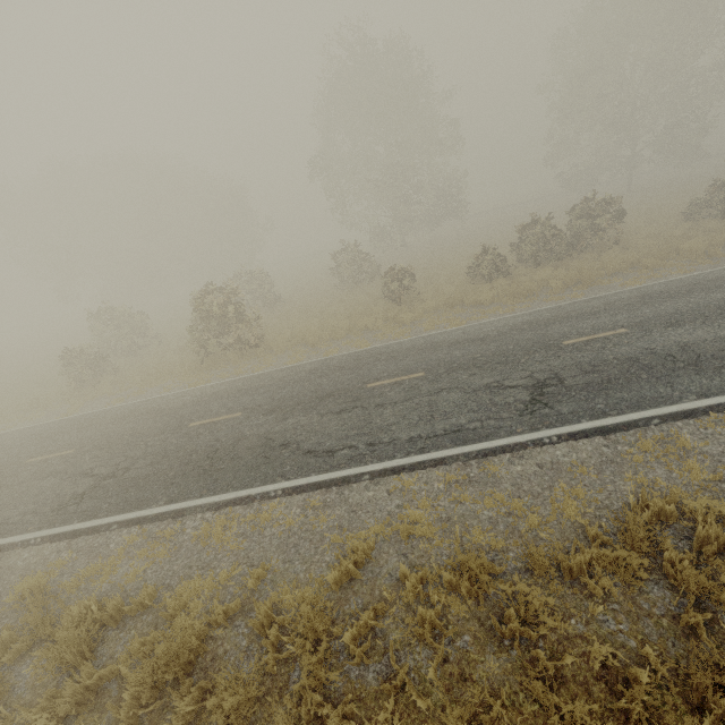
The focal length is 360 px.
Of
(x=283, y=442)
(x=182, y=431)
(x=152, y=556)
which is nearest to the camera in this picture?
(x=152, y=556)

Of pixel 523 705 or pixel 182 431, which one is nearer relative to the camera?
pixel 523 705

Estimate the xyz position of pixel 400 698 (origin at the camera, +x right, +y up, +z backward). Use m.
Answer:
(0.45, -3.97, -4.29)

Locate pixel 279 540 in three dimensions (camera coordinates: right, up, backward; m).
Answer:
(-1.55, -3.33, -6.76)

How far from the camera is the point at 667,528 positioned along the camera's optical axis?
4738 millimetres

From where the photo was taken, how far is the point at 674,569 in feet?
15.0

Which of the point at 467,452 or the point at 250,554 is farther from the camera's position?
the point at 467,452

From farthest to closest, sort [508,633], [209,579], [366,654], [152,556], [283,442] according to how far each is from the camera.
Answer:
[283,442] > [152,556] > [209,579] > [366,654] > [508,633]

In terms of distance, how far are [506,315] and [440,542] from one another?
35.0 feet

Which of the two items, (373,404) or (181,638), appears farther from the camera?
(373,404)

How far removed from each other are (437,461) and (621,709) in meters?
4.22

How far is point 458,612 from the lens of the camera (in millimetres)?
4867

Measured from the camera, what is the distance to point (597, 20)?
93.6 feet

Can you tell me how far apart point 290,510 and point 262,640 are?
265cm

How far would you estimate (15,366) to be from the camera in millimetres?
29375

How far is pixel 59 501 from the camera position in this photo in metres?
9.45

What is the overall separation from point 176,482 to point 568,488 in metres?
8.63
